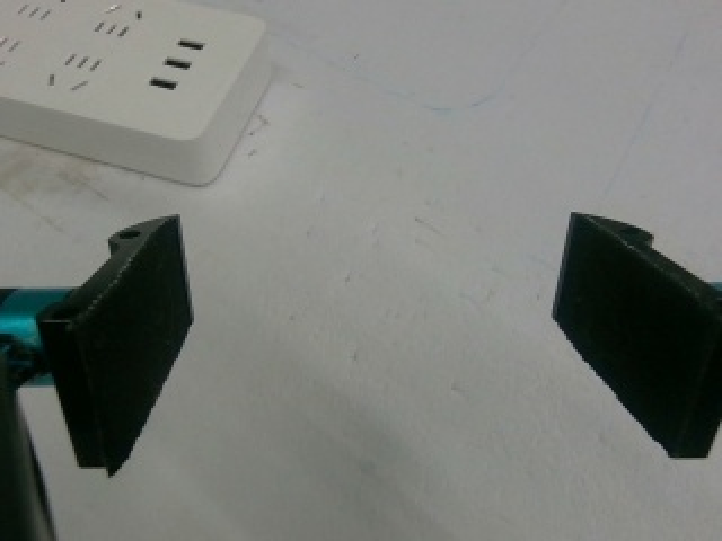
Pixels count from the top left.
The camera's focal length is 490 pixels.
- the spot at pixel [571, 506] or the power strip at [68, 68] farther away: The power strip at [68, 68].
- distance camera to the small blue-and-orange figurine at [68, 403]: No small blue-and-orange figurine in this image.
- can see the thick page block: No.
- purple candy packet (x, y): Not in view.
